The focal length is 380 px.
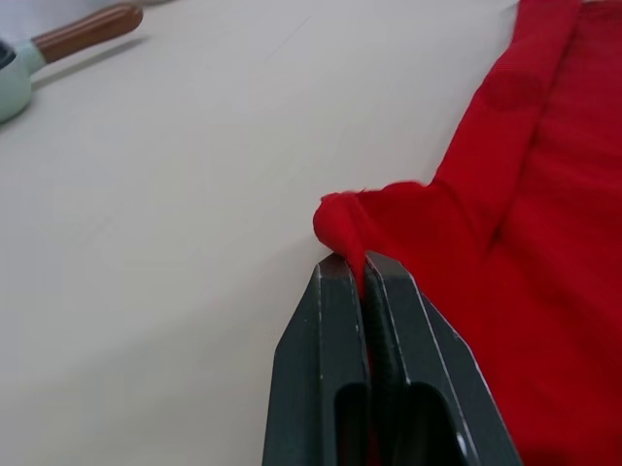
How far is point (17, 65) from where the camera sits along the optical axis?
0.962 ft

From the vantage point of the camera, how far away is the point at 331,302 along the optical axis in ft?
0.223

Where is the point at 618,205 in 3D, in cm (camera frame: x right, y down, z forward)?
(10.2, -0.9, 12.5)

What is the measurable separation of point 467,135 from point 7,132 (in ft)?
1.141

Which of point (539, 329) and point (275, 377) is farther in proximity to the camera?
point (539, 329)

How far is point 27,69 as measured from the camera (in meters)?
0.310

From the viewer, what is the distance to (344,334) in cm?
6.2

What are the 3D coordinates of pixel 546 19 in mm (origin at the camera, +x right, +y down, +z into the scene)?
(154, -138, 245)

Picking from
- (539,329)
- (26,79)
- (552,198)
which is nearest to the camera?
(539,329)

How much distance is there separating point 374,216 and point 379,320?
0.052 meters

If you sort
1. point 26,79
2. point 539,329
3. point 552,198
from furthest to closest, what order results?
point 26,79
point 552,198
point 539,329

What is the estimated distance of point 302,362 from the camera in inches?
2.38

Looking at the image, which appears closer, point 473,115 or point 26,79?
point 473,115

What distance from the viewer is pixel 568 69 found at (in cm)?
21.3

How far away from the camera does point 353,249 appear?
88 mm

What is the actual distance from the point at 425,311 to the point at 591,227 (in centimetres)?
9.1

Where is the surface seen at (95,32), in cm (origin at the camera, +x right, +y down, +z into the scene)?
(-18.9, -17.5, 33.1)

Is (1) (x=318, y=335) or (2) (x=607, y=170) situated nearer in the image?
(1) (x=318, y=335)

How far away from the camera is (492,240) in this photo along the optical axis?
123 mm

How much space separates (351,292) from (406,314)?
0.035 ft

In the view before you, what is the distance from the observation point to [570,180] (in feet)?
0.458
